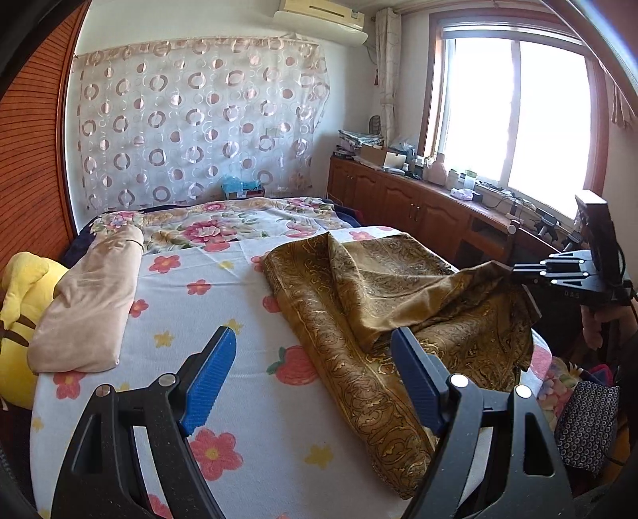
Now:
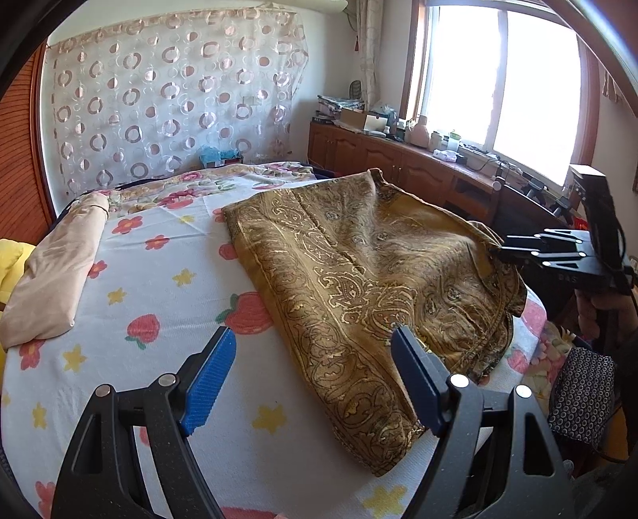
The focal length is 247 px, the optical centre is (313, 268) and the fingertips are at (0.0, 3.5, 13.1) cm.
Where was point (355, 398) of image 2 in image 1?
[392, 442]
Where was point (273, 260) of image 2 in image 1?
[316, 321]
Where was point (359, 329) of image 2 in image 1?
[395, 380]
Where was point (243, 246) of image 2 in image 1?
[286, 302]
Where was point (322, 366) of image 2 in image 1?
[363, 414]
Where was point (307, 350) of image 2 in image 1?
[350, 403]
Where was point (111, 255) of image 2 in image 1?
[152, 294]
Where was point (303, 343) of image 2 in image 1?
[346, 397]
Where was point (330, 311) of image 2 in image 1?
[367, 366]
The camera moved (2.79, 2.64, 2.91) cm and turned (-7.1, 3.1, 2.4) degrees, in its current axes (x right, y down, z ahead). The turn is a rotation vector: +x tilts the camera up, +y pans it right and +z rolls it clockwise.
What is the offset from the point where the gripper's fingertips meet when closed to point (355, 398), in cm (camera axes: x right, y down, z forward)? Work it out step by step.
In image 1: (392, 442)
Lens distortion: too large to triangulate
Depth ~ 12.4 cm
Right of the camera ~ 2.4 cm
Down from the camera ~ 7.3 cm
From the fingertips = (right, down, depth) - fingertips = (2.4, 7.3, 12.4) - (0.0, 3.5, 13.1) = (2.4, 3.8, -0.7) cm
Would closing now pinch that exact spot? no
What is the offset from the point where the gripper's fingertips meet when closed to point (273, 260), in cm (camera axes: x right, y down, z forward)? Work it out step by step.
In image 1: (316, 321)
Lens distortion: small
With the camera's turn undone = (316, 321) rotated by (7.1, -3.1, -2.4) degrees = (304, 290)
Disparity in x = 304 - 273 = 31 px
Pixels from centre = 304 - 313 = -9 px
Depth = (focal length * move right - pixels from centre * move ahead) / disparity = (247 * 2.79 - (-9) * 2.91) / 31 = (689.13 - (-26.19)) / 31 = 715.32 / 31 = 23.1 cm
Right of the camera = (x - centre x) * depth / focal length = (273 - 313) * 23.1 / 247 = -3.7 cm
Down from the camera = (y - centre y) * depth / focal length = (260 - 268) * 23.1 / 247 = -0.7 cm
From the fingertips = (right, down, depth) - fingertips = (-3.7, -0.7, 23.1) - (0.0, 3.5, 13.1) = (-3.7, -4.2, 10.0) cm
Would closing now pinch that exact spot? no
